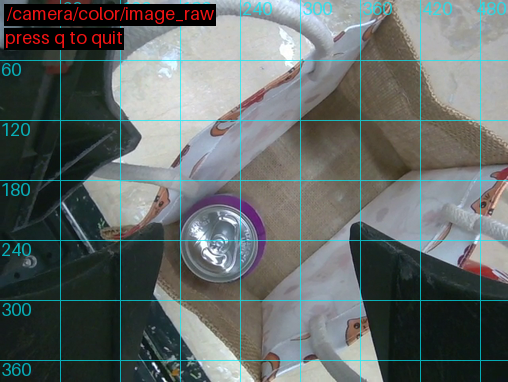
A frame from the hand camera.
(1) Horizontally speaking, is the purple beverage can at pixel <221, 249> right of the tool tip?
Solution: no
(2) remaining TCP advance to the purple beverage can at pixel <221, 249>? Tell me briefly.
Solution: Around 0.9 inches forward.
